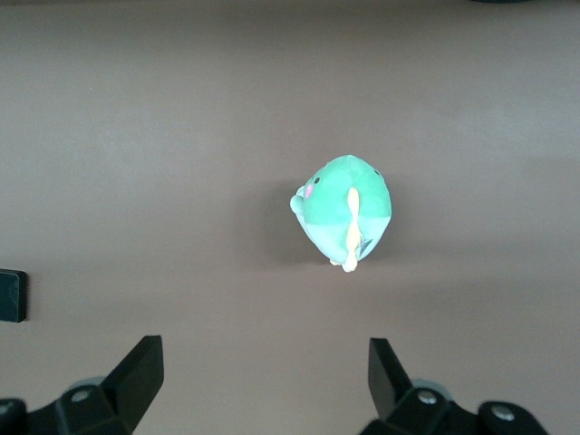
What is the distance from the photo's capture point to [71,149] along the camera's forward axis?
55.6cm

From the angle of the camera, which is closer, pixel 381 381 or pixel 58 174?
pixel 381 381

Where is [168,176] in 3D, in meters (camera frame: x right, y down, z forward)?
(-0.198, -0.068, 0.557)

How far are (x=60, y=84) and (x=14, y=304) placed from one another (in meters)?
0.364

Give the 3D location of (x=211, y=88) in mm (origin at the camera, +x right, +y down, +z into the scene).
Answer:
(-125, -203, 543)

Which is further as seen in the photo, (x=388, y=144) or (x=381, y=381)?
(x=388, y=144)

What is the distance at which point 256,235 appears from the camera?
0.564m

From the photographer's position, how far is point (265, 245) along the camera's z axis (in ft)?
1.853

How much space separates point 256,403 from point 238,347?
0.342 ft

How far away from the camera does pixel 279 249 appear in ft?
1.854

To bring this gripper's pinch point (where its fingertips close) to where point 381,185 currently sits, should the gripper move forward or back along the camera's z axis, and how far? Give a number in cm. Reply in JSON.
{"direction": "forward", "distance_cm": 23.1}

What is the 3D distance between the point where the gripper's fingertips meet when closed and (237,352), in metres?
0.458

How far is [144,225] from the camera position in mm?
566

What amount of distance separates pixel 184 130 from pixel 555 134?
0.579 m

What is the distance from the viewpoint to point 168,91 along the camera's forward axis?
54.4 centimetres

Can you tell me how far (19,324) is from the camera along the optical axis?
0.588 m

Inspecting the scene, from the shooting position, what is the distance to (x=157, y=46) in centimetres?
53.8

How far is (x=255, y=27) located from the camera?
1.748ft

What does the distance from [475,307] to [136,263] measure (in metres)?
0.558

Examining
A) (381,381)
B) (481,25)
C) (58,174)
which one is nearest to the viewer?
(381,381)

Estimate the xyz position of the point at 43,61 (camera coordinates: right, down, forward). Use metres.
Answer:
(-0.389, -0.247, 0.544)

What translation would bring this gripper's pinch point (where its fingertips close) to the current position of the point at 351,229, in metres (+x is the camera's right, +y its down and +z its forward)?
(0.074, -0.048, 0.213)

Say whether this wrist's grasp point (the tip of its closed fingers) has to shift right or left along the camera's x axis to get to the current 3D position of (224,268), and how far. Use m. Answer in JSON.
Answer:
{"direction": "left", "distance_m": 0.100}

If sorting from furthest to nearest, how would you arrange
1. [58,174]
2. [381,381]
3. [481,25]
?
1. [58,174]
2. [481,25]
3. [381,381]

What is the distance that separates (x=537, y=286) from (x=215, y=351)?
1.764ft

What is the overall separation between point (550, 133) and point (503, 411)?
1.937 ft
